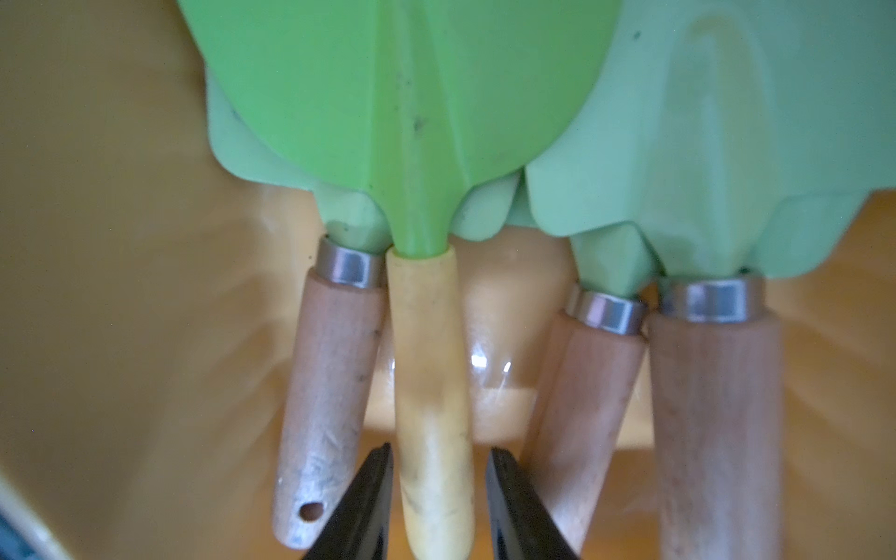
### How far would the fingers have to move in a straight line to touch the green shovel?
approx. 4.3 centimeters

